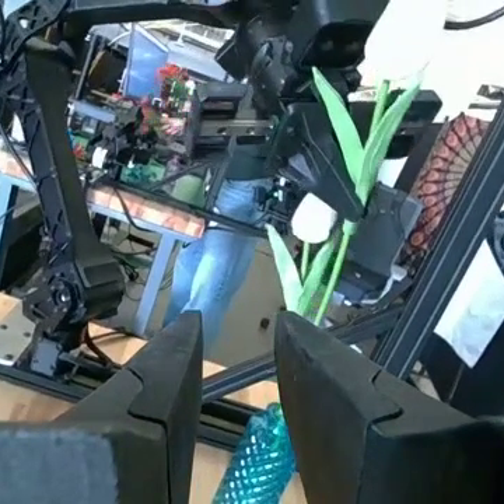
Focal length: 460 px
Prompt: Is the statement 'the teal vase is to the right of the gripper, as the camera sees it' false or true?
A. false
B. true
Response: B

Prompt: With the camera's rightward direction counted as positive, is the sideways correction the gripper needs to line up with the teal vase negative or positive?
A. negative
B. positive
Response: B

